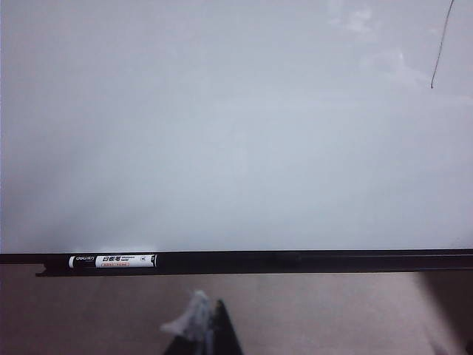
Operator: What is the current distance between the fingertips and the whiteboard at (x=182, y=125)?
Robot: The whiteboard at (x=182, y=125) lies roughly 0.306 m from the fingertips.
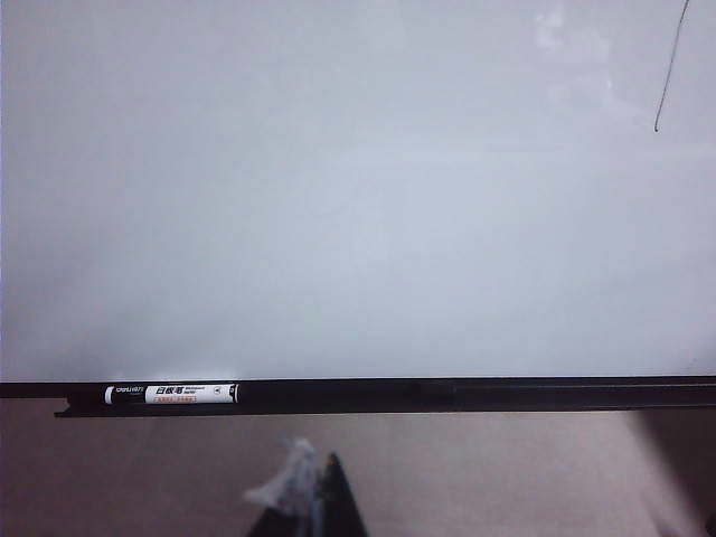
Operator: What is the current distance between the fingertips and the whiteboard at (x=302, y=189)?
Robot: The whiteboard at (x=302, y=189) lies roughly 0.303 m from the fingertips.
